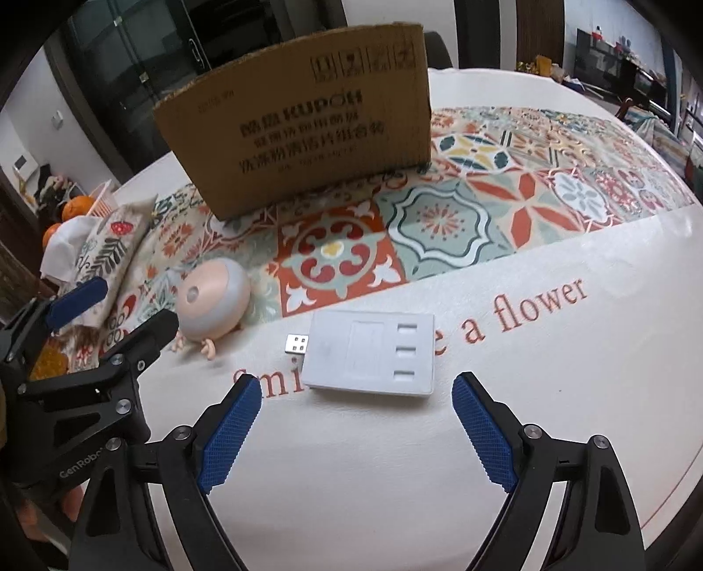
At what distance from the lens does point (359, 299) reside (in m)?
0.187

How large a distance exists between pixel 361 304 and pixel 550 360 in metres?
0.136

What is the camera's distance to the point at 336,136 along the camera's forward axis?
20.4 cm

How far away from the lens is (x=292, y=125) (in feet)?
0.610

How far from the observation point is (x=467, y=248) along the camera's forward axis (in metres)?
0.192

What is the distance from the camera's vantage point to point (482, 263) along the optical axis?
18.3 centimetres

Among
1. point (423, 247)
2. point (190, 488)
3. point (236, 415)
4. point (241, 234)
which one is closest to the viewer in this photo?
point (190, 488)

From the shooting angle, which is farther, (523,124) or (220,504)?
(523,124)

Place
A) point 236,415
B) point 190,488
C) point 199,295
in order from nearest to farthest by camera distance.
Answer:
point 190,488
point 236,415
point 199,295

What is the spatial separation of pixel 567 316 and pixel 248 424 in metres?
0.207

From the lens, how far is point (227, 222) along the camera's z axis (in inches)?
10.33

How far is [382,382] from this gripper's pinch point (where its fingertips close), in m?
0.019

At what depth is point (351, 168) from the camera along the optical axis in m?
0.239

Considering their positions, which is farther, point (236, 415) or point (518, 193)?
point (518, 193)

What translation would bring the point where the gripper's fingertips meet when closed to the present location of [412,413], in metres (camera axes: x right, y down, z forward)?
(0.032, 0.027, 0.016)

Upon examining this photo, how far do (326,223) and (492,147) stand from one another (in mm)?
225

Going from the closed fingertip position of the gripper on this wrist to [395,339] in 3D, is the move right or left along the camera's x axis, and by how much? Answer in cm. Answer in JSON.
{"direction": "right", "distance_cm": 2.1}

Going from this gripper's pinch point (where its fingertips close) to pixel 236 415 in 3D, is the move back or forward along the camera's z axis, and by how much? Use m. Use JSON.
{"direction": "back", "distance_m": 0.042}

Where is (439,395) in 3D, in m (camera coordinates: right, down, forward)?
(0.049, 0.055, 0.147)

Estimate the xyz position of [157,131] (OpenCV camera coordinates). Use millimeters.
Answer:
(-562, -484, 495)

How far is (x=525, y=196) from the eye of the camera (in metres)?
0.210

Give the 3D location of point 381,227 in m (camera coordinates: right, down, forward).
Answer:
(0.021, -0.061, 0.216)

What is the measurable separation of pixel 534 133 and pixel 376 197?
11.17 inches

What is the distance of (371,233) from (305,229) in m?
0.060

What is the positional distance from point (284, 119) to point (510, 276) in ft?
0.706

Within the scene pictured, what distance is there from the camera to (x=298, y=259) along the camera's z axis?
215 mm
